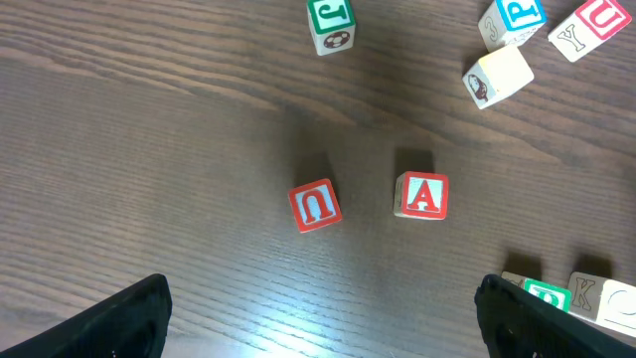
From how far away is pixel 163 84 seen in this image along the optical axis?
26.5cm

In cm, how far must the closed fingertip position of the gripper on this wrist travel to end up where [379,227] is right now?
15.6

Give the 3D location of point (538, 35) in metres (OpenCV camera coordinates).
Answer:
(0.177, -0.118, 0.260)

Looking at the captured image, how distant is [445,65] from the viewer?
0.851 ft

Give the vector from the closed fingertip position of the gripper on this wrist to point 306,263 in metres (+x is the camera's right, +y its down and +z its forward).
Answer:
(-0.009, 0.029, 0.147)

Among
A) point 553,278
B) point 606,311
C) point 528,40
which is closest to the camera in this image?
point 606,311

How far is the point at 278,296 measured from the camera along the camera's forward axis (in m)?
0.240

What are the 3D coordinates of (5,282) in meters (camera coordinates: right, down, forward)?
(-0.243, 0.080, 0.247)

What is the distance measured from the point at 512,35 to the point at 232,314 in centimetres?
29.2

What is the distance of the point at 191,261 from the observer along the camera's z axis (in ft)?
0.805

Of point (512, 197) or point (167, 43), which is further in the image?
point (167, 43)

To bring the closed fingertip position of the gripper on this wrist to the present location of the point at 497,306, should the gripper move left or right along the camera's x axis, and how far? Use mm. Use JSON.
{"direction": "right", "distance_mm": 47}

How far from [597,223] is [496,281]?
0.727 ft

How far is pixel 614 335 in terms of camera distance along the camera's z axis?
0.749ft

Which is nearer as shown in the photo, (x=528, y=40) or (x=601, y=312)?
(x=601, y=312)

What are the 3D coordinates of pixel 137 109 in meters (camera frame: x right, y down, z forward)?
(-0.150, -0.057, 0.263)

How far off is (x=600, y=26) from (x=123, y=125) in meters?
0.368

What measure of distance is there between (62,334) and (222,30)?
0.261 metres

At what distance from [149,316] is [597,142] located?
31.3cm

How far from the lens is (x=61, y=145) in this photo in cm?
26.1

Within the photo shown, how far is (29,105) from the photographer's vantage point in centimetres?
26.7

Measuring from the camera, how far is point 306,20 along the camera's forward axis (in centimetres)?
26.9

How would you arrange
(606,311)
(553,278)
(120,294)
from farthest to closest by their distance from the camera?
(553,278)
(606,311)
(120,294)

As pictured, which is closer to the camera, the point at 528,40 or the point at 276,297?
the point at 276,297

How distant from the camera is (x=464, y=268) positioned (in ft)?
0.781

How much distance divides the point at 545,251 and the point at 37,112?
0.418 m

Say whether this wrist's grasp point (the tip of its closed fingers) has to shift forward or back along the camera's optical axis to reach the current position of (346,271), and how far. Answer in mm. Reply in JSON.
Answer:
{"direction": "forward", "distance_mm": 145}
